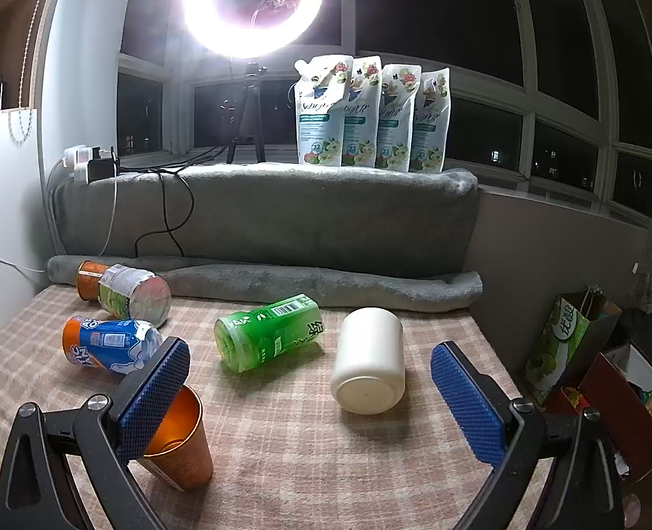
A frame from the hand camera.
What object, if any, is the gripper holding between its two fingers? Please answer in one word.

Nothing

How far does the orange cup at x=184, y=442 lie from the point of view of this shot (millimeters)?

142 millimeters

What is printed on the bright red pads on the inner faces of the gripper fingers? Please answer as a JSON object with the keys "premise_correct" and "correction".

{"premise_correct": false, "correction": "The pads on the inner faces of the gripper fingers are blue, not red."}

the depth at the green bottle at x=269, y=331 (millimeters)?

302 millimeters

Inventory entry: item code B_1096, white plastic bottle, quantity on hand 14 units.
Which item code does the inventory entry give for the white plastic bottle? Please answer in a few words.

Item code B_1096

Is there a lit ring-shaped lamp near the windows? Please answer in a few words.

Yes, it is lit.

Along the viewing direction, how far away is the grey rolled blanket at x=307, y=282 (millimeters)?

431 millimeters

